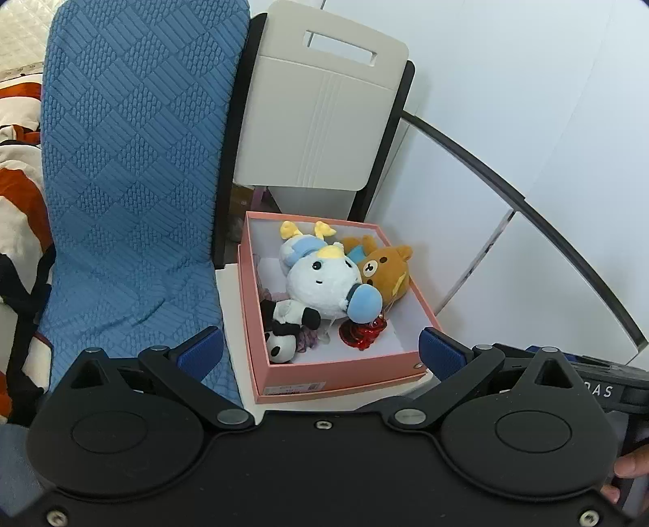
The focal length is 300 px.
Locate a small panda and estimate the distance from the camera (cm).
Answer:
(284, 328), 49.2 cm

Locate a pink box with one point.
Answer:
[337, 377]

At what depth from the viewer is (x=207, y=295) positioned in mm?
545

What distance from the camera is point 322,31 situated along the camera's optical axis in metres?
0.456

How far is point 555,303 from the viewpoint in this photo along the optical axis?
45.3 centimetres

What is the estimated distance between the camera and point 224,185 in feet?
1.798

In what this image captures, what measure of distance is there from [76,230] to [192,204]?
0.259 m

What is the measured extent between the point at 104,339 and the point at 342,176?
0.606m

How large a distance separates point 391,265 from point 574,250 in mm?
364

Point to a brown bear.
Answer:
[385,270]

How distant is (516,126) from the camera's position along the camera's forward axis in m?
0.474

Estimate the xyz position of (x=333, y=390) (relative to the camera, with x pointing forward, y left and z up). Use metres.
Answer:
(0.479, -0.010, -0.212)

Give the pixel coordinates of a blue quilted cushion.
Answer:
(130,162)

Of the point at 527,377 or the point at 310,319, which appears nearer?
the point at 527,377

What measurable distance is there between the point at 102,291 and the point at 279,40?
567 millimetres

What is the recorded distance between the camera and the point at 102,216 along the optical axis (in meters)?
0.471

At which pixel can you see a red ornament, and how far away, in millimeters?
(361, 335), 559 millimeters

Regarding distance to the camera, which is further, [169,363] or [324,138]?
[324,138]

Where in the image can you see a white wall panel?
(527,264)

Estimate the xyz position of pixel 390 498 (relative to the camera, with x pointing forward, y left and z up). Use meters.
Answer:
(0.040, -0.011, -0.040)

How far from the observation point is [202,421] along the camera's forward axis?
0.201ft

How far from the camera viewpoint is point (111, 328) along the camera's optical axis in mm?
422

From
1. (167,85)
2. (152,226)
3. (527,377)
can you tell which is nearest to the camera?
(527,377)
